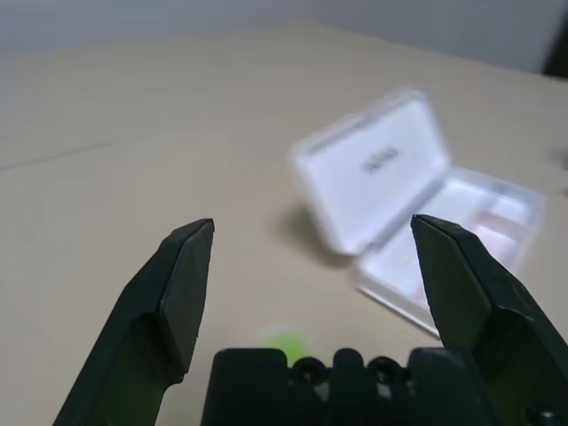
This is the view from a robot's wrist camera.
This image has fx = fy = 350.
Camera-to-spot at (x=162, y=360) range? Round it. Estimated at 8cm.
Distance from the spot at (x=162, y=360) to the spot at (x=469, y=274)? Round it. Somewhere around 8cm.
farther from camera: the spot at (x=469, y=274) or the spot at (x=294, y=36)? The spot at (x=294, y=36), it's more distant.
Please verify whether the lens is less than 10cm from the spot at (x=26, y=280). Write 1 for yes and 0 for no. 0
How far is the spot at (x=257, y=341) from where the picture was taken? Round it. 21cm.
Quick check: how far is the spot at (x=294, y=36) from the spot at (x=193, y=145)? Round it. 62cm
Is the spot at (x=25, y=38) in front of the spot at (x=193, y=145), as seen from the camera? Write 1 for yes and 0 for no. 0
Quick check: how far is the spot at (x=25, y=38) from the spot at (x=257, y=341)? Round it. 87cm
